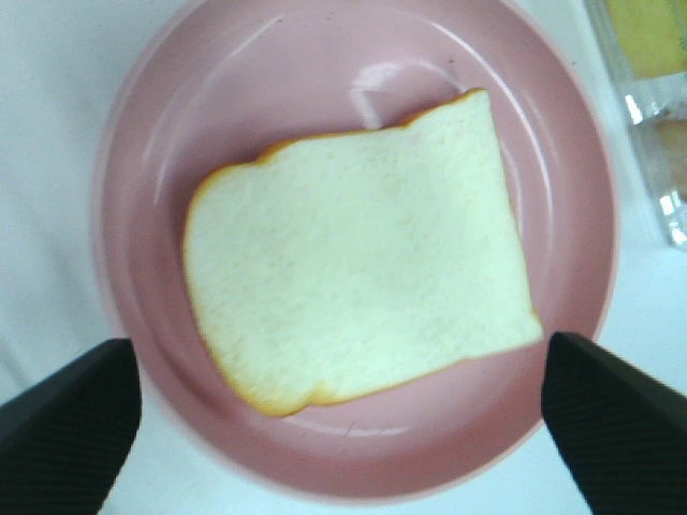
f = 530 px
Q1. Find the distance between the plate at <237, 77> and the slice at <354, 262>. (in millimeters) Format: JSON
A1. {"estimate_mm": 82}

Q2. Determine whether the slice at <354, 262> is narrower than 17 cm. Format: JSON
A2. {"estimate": true}

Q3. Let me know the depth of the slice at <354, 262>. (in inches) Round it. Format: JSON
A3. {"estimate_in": 8}

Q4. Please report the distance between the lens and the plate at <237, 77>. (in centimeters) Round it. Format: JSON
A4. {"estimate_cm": 20}

